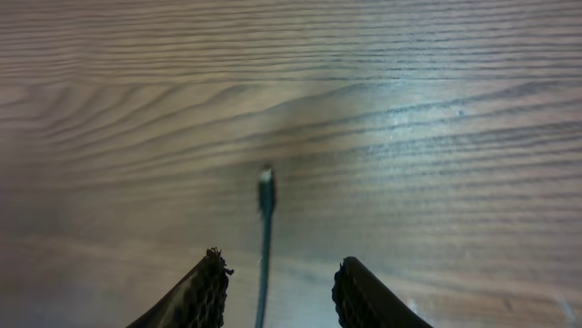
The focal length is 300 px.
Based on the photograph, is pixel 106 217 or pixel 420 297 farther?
pixel 106 217

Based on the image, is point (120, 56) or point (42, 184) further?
point (42, 184)

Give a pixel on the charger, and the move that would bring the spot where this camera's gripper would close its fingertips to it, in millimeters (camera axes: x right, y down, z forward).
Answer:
(265, 197), offset (-16, -11, 111)

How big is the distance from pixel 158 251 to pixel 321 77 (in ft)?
0.58

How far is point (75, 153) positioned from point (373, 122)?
0.23 metres

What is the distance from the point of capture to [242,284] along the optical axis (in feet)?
0.70

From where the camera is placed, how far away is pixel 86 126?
0.23m

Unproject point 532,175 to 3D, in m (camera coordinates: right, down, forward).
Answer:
(0.146, 0.007, 0.175)

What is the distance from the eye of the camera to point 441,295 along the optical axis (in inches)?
7.44

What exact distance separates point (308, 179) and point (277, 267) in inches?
2.62

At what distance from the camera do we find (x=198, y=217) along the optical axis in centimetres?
21.6

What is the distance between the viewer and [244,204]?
209mm

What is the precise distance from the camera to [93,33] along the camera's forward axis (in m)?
0.22

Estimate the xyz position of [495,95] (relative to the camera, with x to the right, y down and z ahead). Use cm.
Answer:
(12.4, -4.1, 17.6)

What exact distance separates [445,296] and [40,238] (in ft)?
1.03

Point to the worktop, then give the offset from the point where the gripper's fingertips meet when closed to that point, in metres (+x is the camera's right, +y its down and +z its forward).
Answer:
[436,108], offset (0.092, -0.068, 0.087)

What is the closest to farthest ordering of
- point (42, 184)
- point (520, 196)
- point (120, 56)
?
point (520, 196), point (120, 56), point (42, 184)

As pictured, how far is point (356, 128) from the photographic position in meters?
0.19

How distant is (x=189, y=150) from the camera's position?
0.21 metres
